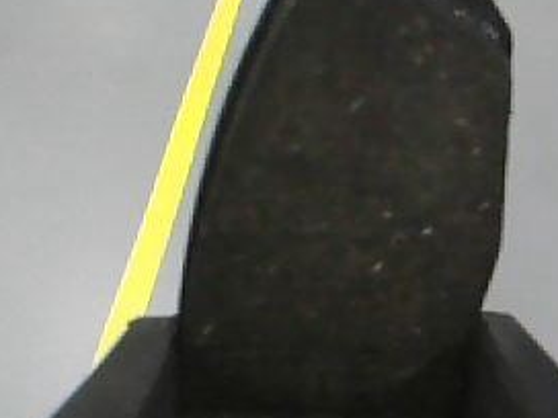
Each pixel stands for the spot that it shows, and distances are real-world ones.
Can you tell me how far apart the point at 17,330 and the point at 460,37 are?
1533 mm

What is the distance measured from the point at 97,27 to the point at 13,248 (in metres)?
0.746

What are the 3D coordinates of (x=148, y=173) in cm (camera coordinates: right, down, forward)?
(-23.8, -6.6, 185.8)

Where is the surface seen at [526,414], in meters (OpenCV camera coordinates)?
(0.023, 0.019, 0.097)

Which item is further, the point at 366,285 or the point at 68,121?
the point at 68,121

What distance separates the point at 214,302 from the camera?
11.5 centimetres

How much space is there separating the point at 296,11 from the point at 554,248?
1602 millimetres

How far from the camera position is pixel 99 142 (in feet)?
6.368

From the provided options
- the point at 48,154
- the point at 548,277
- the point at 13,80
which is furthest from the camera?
the point at 13,80

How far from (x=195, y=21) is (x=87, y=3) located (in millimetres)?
287

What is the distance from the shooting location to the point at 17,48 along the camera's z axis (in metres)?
2.238

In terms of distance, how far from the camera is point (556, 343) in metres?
1.487

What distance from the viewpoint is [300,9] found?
108 millimetres

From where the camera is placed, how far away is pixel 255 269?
114 mm

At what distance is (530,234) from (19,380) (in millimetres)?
833

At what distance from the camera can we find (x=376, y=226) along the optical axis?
0.113m

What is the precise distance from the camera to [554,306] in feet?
5.074

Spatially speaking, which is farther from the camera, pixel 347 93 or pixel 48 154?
pixel 48 154

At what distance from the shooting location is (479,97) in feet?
0.370

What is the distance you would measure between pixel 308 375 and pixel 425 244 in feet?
0.066

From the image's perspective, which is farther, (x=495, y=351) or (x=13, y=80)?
(x=13, y=80)

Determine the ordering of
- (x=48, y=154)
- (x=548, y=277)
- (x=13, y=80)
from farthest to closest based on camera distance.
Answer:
(x=13, y=80) > (x=48, y=154) > (x=548, y=277)

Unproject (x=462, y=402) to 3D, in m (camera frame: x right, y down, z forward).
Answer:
(0.021, 0.022, 0.117)
